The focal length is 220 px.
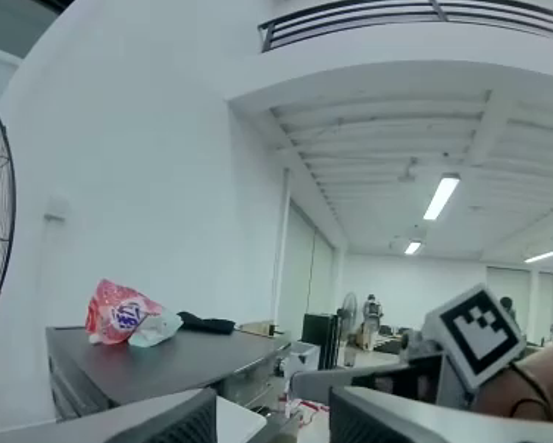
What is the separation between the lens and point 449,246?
14.616ft

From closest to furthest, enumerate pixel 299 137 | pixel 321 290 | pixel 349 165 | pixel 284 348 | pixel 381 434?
pixel 381 434
pixel 284 348
pixel 299 137
pixel 349 165
pixel 321 290

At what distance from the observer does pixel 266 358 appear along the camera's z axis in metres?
0.49

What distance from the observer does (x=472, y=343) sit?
0.366ft

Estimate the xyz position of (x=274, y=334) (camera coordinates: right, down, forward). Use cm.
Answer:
(-1.7, 108.3, 193.3)

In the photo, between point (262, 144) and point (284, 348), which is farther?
point (262, 144)

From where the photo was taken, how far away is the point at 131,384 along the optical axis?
24.0cm

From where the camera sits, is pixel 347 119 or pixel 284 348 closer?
pixel 284 348

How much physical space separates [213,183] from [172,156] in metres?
0.37

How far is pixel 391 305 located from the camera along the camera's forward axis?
4.46 metres

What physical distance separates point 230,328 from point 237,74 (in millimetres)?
1972

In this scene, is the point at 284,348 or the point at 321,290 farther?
the point at 321,290

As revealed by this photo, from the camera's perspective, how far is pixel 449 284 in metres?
4.23

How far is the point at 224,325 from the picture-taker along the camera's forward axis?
75.9 cm

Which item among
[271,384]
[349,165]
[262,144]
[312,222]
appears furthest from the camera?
[312,222]

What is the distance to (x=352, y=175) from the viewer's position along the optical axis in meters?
2.98

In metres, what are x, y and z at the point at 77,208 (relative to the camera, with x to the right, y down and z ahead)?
(-0.812, -0.100, 0.743)

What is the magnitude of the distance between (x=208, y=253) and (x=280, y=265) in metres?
1.09

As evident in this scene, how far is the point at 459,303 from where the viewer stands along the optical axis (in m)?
0.14

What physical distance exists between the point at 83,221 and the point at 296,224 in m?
2.79

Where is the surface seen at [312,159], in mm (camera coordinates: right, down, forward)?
(445, -779, 2810)

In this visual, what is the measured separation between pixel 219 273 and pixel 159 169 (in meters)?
0.80

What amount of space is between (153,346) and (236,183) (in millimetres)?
1481
